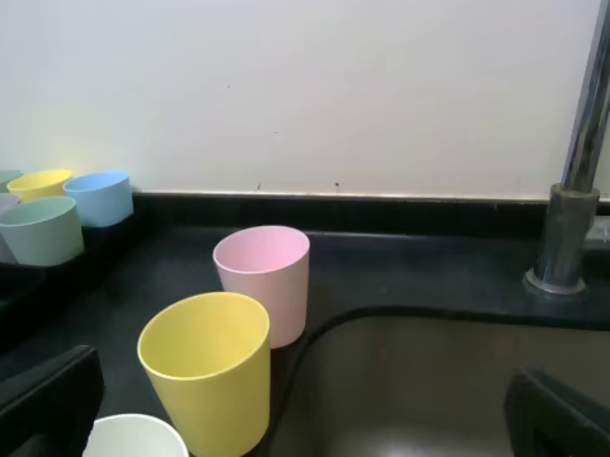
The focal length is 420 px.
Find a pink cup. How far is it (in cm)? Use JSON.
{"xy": [264, 282], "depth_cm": 29.9}
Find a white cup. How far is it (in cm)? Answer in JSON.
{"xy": [134, 437], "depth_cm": 26.2}
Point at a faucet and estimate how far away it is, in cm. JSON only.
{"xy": [586, 165], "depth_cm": 33.5}
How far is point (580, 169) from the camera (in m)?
0.338
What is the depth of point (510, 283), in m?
0.394
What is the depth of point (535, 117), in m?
0.421
